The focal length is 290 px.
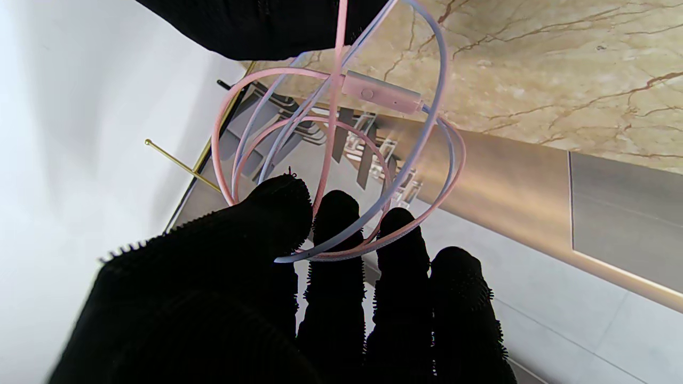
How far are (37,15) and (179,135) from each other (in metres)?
0.624

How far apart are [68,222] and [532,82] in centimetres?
176.2

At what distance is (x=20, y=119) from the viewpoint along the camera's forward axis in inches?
43.27

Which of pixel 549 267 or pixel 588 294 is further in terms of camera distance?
pixel 549 267

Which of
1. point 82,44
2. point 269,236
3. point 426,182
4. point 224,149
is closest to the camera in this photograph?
point 269,236

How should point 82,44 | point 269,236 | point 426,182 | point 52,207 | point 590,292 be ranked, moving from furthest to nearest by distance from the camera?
1. point 52,207
2. point 82,44
3. point 426,182
4. point 590,292
5. point 269,236

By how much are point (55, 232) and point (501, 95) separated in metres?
1.755

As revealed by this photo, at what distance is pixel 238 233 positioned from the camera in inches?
2.59

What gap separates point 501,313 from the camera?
1.328ft

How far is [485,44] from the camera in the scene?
0.284 m

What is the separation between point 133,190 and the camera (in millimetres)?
1436

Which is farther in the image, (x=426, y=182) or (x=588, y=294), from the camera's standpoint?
(x=426, y=182)

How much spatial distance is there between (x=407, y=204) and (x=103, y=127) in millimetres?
1403

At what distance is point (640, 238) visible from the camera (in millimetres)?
342

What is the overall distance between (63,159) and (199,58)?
2.392 ft

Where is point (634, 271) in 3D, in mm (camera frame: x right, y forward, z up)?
(356, 338, -81)

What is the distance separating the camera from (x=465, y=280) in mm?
98

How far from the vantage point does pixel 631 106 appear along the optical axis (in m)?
0.261

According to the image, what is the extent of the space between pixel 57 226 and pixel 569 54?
1.797 m

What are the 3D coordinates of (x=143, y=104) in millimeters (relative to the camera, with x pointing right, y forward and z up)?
(-864, 1323, 444)

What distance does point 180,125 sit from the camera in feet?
4.706

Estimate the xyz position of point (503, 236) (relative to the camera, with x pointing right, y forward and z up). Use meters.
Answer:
(0.252, 0.430, -0.051)

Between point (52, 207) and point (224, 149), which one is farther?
point (52, 207)
